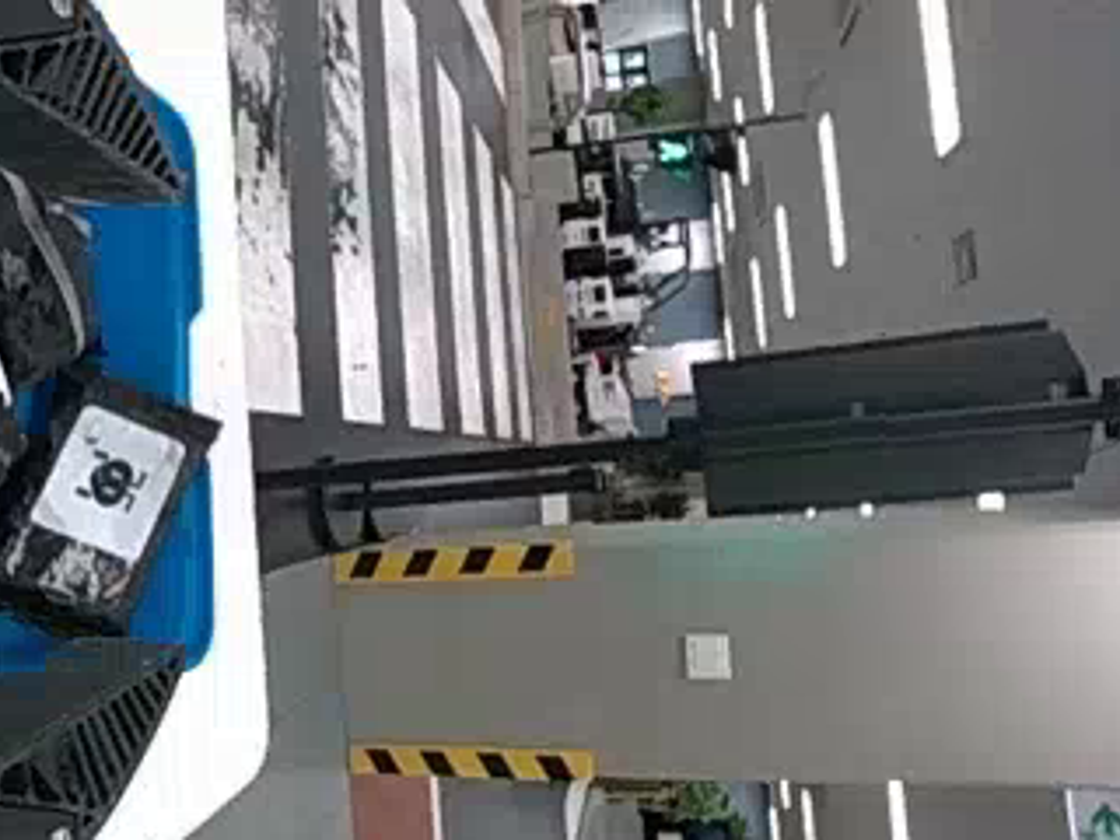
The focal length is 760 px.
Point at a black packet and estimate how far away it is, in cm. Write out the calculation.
Position in the image: (82, 516)
Edges: (31, 621), (138, 392)
Size in the image = sqrt((138 - 31)^2 + (621 - 392)^2) = 253 px
True size ≈ 12.5 cm
Depth = focal length * true size / size in the image = 760 * 12.5 / 253 = 37.5 cm
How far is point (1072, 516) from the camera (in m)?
2.141
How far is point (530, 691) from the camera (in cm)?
235.0
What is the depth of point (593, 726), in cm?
229.5
